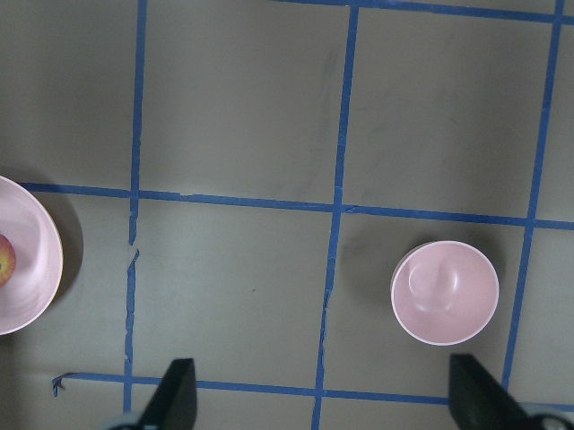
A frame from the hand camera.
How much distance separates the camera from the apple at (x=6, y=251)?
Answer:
0.47 m
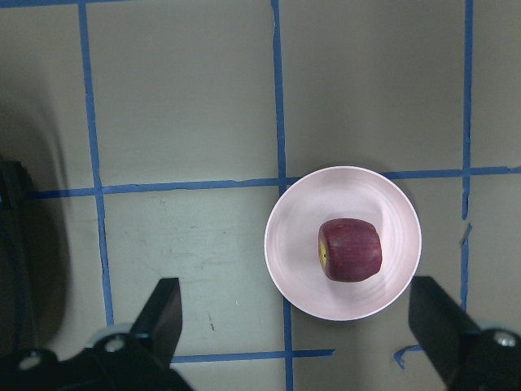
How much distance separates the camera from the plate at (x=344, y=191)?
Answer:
0.49 m
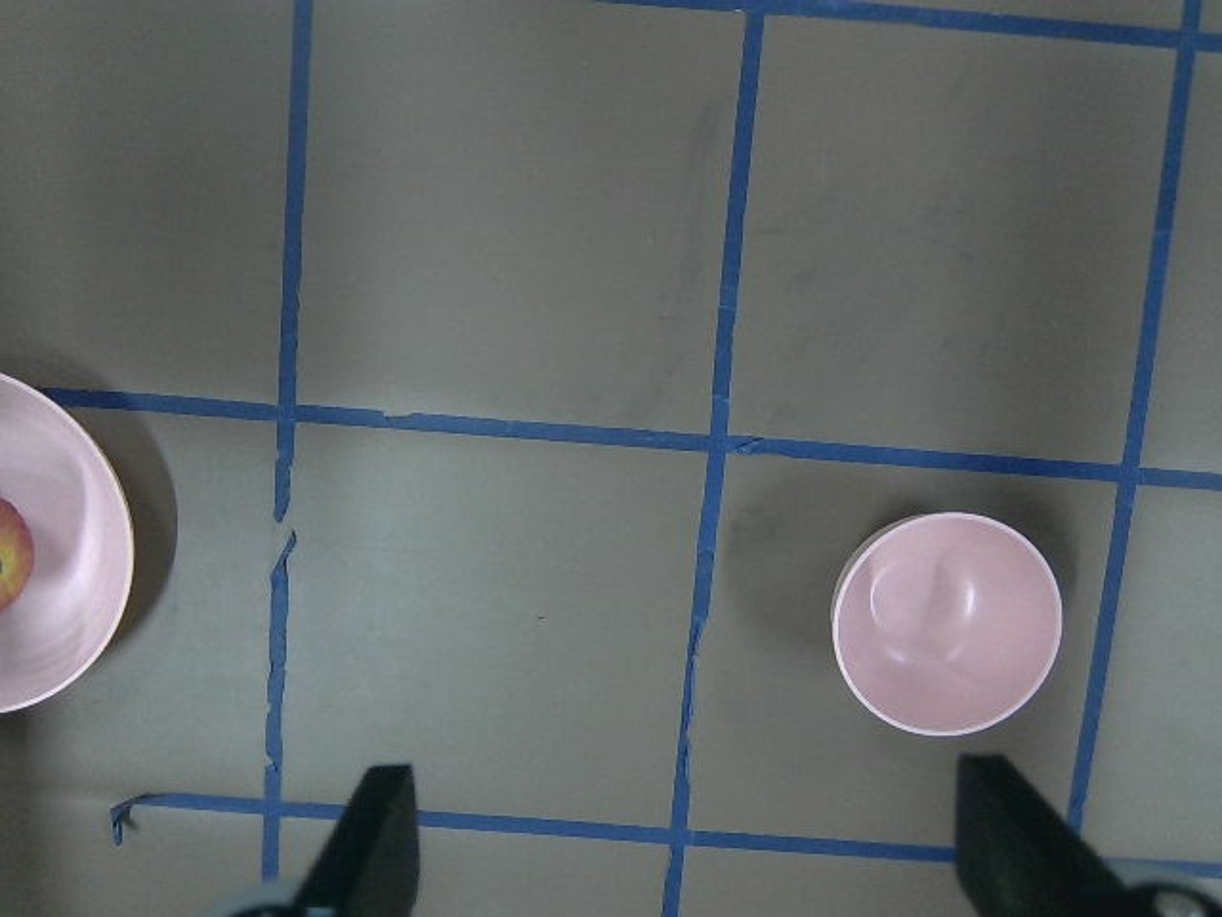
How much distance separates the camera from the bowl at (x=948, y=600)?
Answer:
0.51 m
